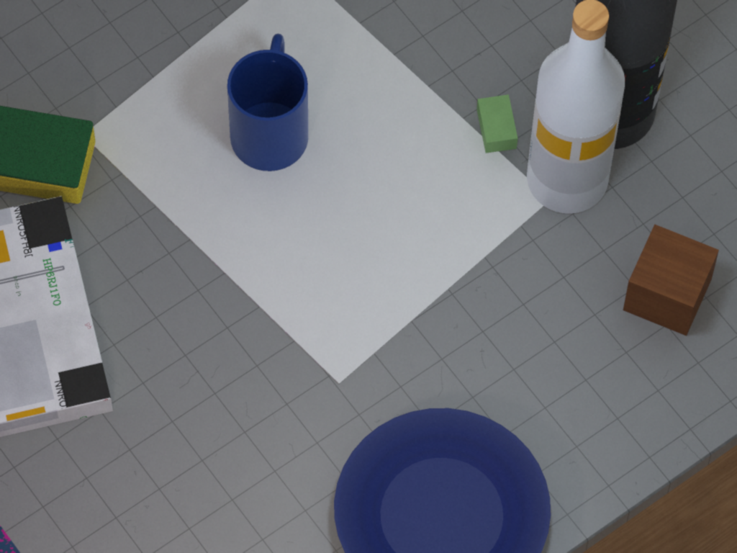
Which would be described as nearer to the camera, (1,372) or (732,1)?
(1,372)

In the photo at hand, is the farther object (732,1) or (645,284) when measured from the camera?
(732,1)

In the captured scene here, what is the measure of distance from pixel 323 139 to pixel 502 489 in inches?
15.20

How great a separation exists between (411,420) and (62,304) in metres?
0.332

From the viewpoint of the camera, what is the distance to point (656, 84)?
299.6cm

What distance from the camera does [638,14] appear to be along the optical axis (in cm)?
285.6

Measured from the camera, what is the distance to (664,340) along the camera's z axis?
117.71 inches

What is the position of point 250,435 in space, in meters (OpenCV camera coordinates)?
(-0.106, 0.142, 2.946)

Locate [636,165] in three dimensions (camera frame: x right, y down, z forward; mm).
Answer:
(249, -103, 3066)

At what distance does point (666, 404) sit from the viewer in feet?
9.722

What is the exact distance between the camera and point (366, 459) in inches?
114.97

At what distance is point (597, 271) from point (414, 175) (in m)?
0.193

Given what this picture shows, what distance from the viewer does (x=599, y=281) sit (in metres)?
3.014

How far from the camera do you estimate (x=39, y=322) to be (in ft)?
9.704

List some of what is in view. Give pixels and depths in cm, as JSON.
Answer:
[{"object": "mug", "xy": [268, 108], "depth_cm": 308.0}]

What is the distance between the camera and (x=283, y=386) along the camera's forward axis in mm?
2967

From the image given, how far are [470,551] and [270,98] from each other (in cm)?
48.1
